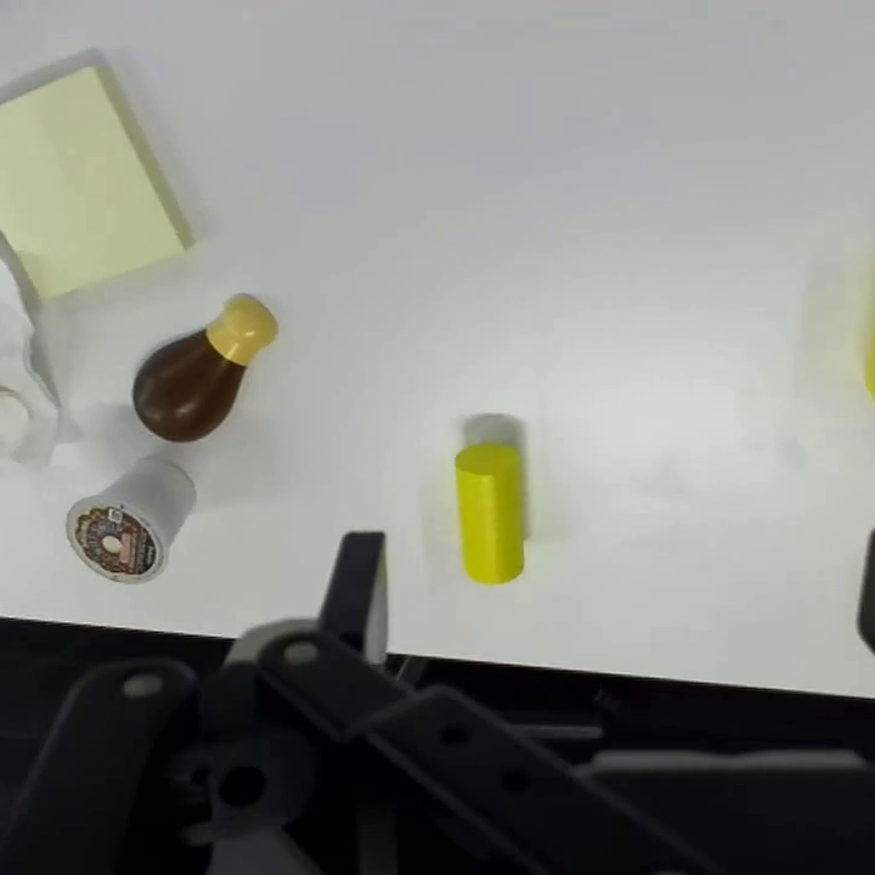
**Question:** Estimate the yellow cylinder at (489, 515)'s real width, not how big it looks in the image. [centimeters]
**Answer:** 2.8 centimeters.

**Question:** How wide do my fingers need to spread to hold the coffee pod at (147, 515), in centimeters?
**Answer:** 6.0 centimeters.

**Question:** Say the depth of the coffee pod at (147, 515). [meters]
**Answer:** 0.401 meters.

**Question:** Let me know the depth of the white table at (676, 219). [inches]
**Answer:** 13.5 inches.

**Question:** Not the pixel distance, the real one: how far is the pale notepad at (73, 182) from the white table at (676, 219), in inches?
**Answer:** 9.5 inches.

